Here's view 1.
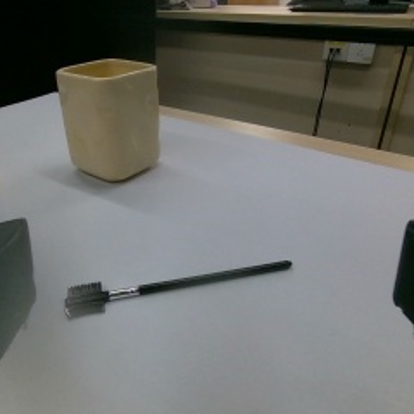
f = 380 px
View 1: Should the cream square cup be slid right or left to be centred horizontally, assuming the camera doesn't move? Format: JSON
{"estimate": "right"}

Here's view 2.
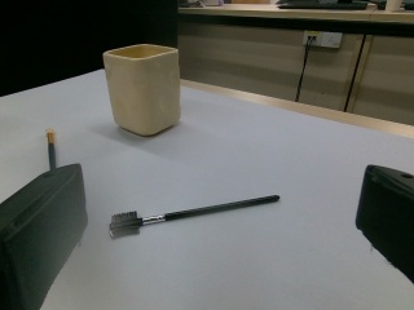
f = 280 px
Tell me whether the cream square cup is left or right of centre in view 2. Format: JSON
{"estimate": "left"}

